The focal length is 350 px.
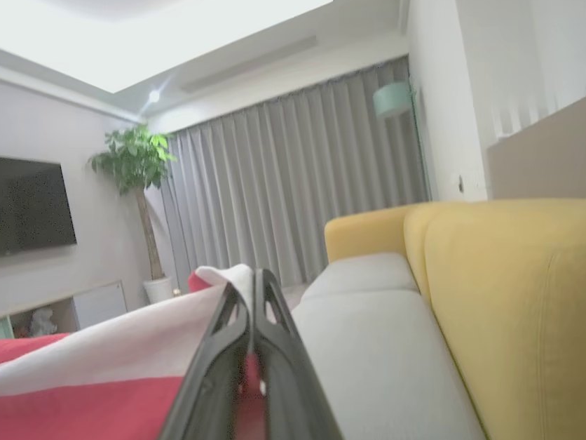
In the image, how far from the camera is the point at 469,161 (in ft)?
6.24

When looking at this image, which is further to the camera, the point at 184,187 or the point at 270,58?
the point at 184,187

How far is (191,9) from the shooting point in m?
2.66

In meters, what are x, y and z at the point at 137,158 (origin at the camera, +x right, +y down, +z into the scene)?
(-1.549, -0.621, 3.355)

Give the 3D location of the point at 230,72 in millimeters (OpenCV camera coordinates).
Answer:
(-690, -1597, 3854)

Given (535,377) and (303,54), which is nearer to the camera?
(535,377)

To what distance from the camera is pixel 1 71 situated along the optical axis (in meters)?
2.52

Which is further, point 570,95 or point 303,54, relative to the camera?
point 303,54

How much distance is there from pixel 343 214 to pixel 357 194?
0.25 meters

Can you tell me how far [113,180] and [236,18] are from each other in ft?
6.40

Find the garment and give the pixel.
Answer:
[66, 408]

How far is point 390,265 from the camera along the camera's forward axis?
7.195 ft

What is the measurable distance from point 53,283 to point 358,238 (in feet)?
8.21

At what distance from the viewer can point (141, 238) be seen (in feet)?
12.12

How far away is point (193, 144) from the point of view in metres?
4.16

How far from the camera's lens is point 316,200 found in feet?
12.71

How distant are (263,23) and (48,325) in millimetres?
2975

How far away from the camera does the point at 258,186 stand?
13.145 feet
